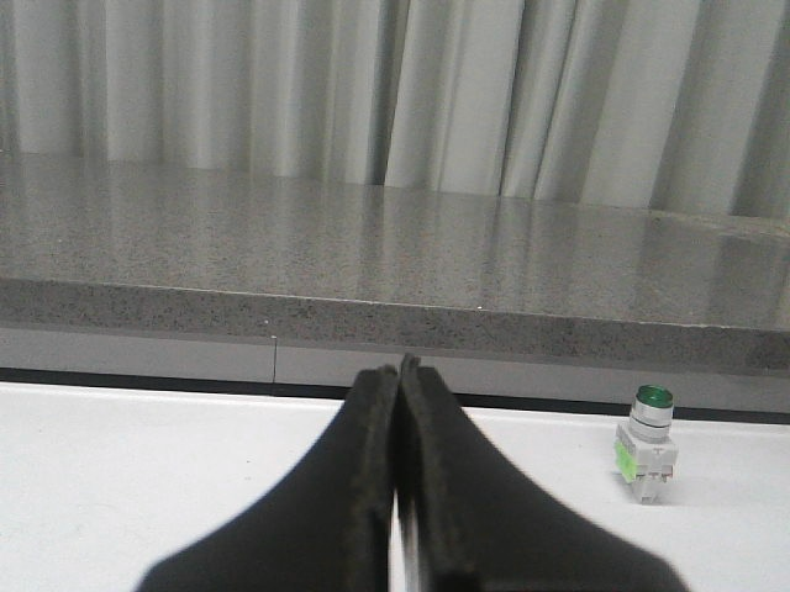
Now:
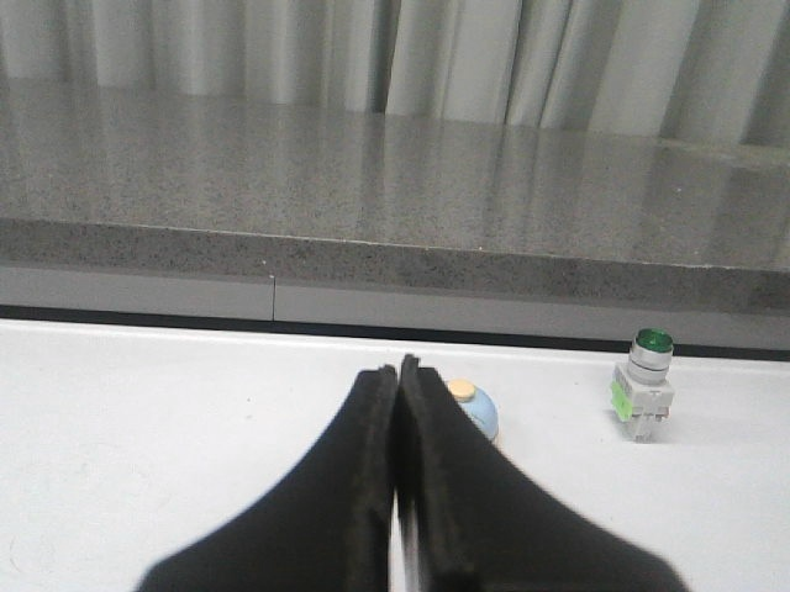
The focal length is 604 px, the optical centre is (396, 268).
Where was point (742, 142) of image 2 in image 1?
[731, 213]
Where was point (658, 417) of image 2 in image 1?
[663, 477]
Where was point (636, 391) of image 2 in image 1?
[639, 449]
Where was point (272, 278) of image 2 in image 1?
[274, 338]
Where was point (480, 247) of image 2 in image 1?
[479, 306]
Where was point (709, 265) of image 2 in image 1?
[704, 325]
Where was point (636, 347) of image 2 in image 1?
[637, 403]
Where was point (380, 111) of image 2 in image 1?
[379, 184]
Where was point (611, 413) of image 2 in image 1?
[616, 475]
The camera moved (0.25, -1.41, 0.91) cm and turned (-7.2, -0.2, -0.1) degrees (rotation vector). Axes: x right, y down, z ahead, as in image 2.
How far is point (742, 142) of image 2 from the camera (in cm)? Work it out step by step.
Same point in image 1: (731, 213)
Lens distortion: small
Corrected for the turn = (731, 213) rotated by (7.2, 0.2, 0.1) degrees = (741, 136)
Disparity in y = 136 - 142 = -6 px, too small to triangulate
Estimated depth ≈ 114.6 cm
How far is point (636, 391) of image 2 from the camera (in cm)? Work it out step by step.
Same point in image 1: (639, 449)
Lens distortion: small
Corrected for the turn = (639, 449) rotated by (7.2, 0.2, 0.1) degrees = (634, 369)
Disparity in y = 369 - 391 = -22 px
Pixels from centre = 369 - 268 = 101 px
Depth = (focal length × move down - pixels from centre × move ahead) / disparity = (604 × (-1.41) - 101 × 0.91) / (-22) = (-851.64 - 91.91) / (-22) = -943.55 / (-22) = 42.9 cm
